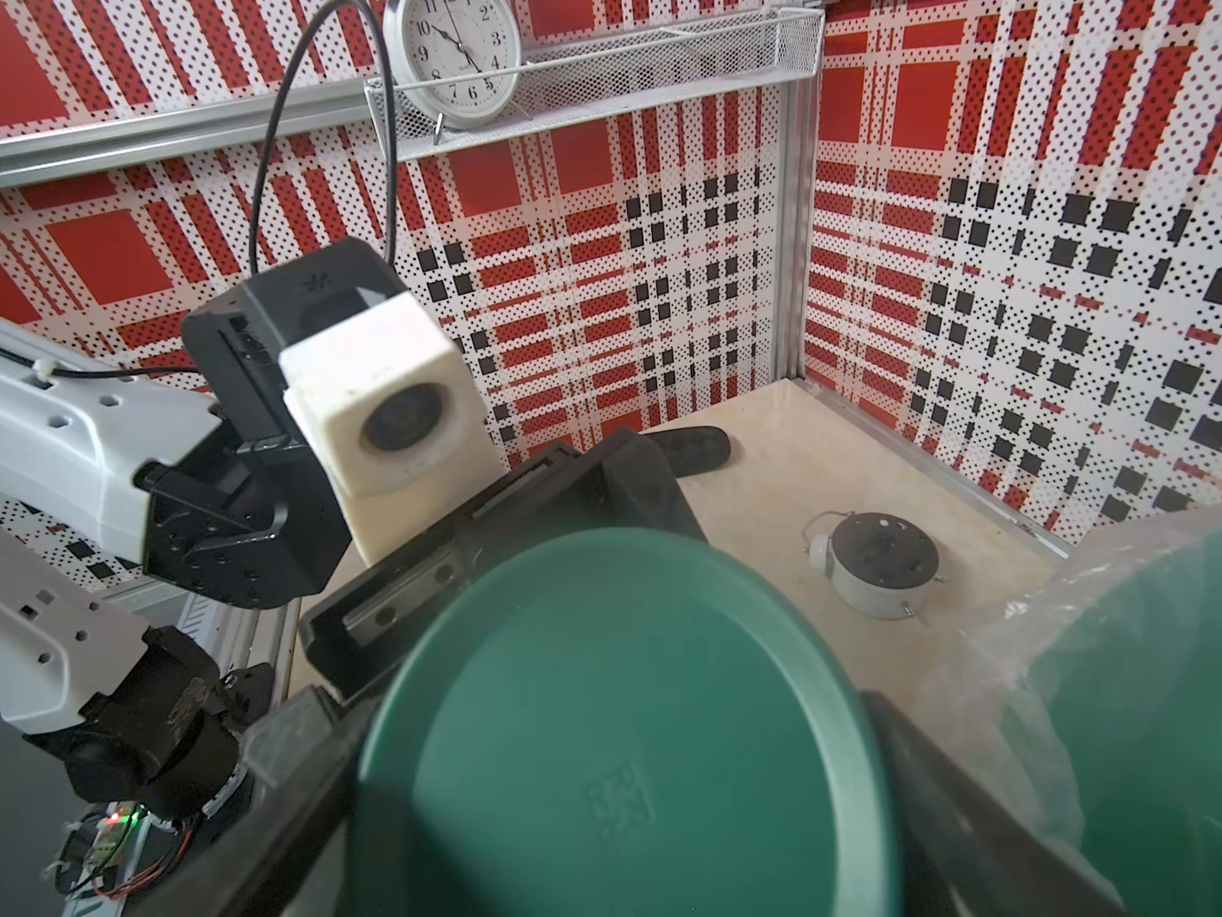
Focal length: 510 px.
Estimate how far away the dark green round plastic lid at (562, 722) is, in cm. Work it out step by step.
Real size ≈ 7.7 cm
Opposite edges: (376, 722), (867, 722)
Size in the image = 867 - 376 = 491 px
Distance = focal length * real size / size in the image = 510 * 7.7 / 491 = 8.0 cm
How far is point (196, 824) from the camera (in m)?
0.394
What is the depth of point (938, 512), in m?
0.556
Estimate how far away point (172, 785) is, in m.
0.373
